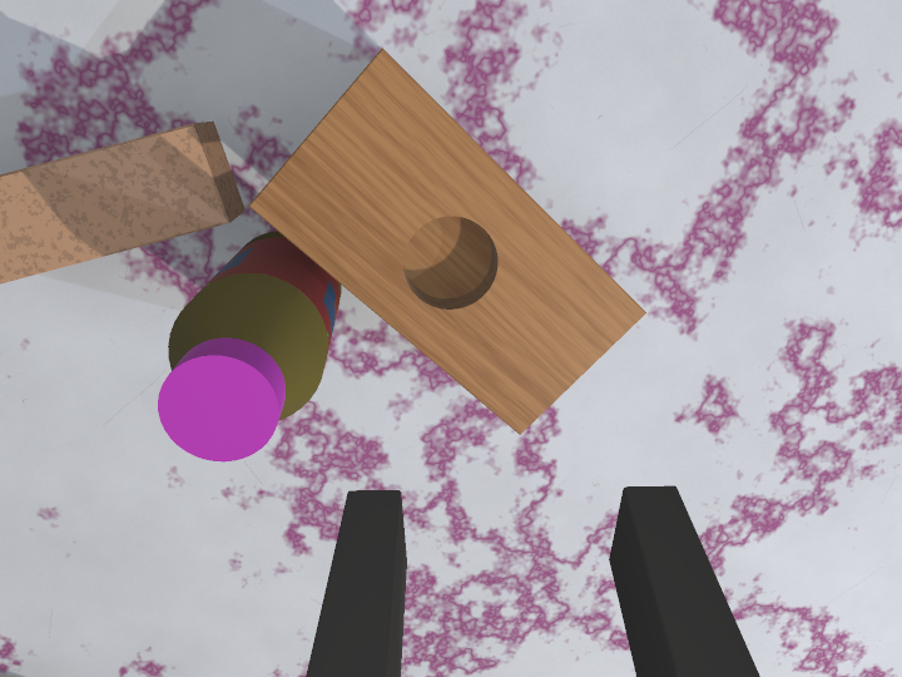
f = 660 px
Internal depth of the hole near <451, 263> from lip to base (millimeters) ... 14 mm
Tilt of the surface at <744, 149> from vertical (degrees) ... 90°
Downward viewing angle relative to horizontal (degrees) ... 70°
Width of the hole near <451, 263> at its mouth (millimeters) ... 33 mm
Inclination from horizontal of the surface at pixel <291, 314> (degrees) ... 67°
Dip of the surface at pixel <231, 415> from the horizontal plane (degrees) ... 0°
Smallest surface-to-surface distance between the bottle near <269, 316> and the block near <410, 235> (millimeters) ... 6 mm
